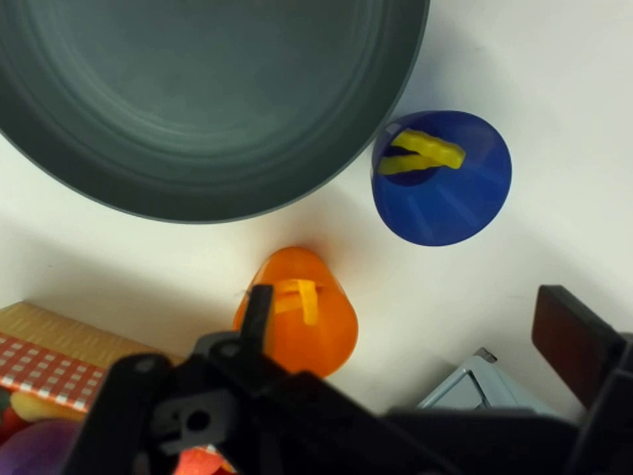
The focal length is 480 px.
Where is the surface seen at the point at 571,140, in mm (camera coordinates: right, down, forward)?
(178, -68, 340)

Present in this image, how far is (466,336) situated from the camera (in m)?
0.396

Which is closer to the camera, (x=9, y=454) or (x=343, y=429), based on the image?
(x=343, y=429)

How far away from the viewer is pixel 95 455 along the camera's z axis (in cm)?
8.3

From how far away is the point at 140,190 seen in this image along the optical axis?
286 mm

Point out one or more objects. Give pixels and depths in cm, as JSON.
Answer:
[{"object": "orange plastic cup", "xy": [316, 344], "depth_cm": 33.2}, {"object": "grey plate", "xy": [182, 106], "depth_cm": 29.8}]

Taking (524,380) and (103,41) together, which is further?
(524,380)

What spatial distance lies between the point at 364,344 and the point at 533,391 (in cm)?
15.8

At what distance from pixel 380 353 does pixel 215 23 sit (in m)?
0.273

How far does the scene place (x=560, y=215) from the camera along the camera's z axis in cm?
36.1

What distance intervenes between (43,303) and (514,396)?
1.146 ft

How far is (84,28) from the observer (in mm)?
278

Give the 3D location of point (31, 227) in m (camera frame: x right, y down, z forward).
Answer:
(-0.201, -0.007, 0.339)

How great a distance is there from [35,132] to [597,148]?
361 mm

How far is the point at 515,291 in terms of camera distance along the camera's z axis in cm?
38.4

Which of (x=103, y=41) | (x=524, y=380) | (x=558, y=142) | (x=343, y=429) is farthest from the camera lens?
(x=524, y=380)

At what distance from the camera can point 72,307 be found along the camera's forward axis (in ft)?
1.197

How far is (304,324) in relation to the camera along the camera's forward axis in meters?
0.345
